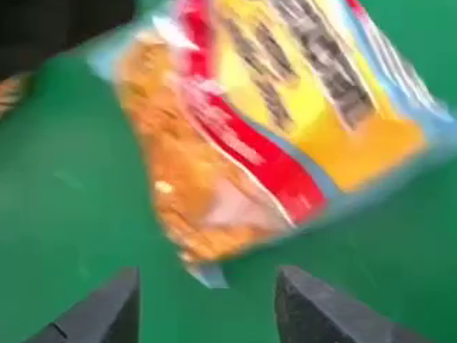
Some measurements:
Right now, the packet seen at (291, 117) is 8.5 cm from the gripper tips.
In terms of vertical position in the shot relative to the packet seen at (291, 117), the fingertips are further down.
